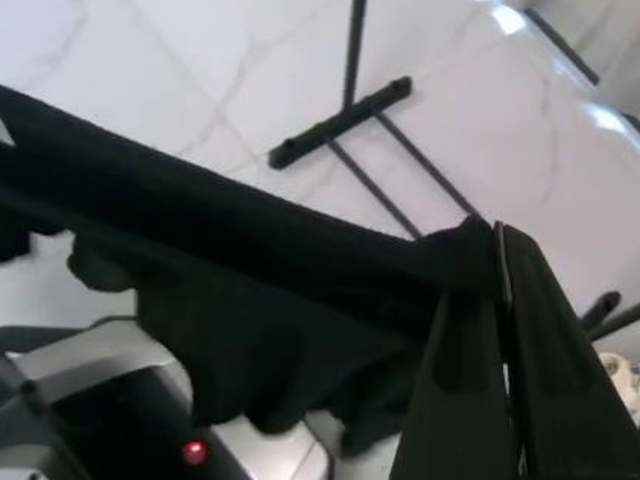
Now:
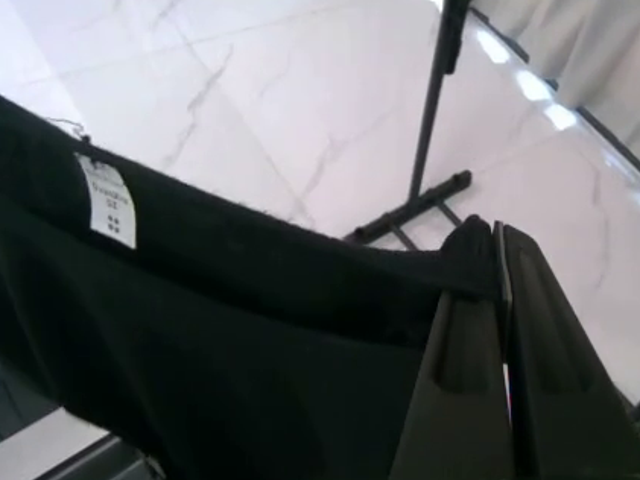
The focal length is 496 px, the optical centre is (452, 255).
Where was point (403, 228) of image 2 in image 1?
[338, 140]
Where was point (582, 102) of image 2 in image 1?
[531, 3]
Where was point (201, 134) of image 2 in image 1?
[94, 31]
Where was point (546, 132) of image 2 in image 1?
[492, 36]
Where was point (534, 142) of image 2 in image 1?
[479, 47]
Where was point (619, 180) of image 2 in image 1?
[568, 89]
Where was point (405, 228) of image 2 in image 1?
[340, 140]
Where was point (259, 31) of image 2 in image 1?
out of view
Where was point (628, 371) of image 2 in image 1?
[577, 282]
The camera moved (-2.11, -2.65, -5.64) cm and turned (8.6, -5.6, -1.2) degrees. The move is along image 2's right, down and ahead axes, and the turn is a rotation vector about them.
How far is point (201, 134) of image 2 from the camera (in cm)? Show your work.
In image 1: (94, 31)
Lens distortion: too large to triangulate
Depth by eye ≈ 125.9 cm
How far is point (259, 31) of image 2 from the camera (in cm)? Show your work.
In image 1: out of view, so can't triangulate
Depth by eye ≈ 150.3 cm
